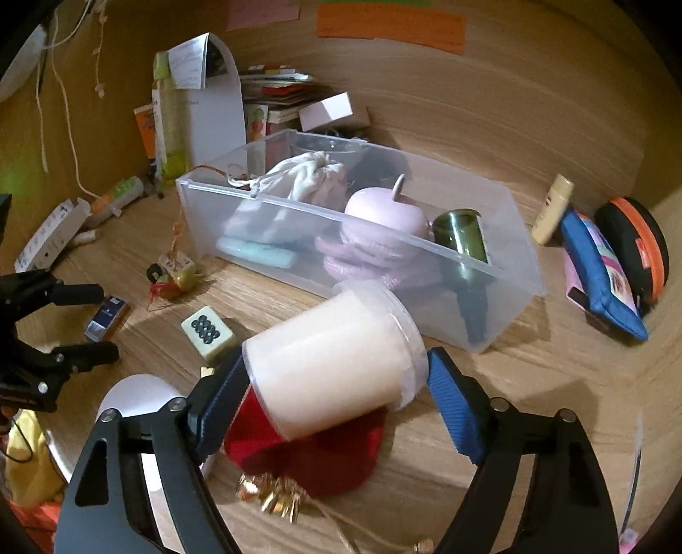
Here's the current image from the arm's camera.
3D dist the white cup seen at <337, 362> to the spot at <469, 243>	126 millimetres
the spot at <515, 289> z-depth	117 millimetres
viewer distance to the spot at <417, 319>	169 millimetres
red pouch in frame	yes
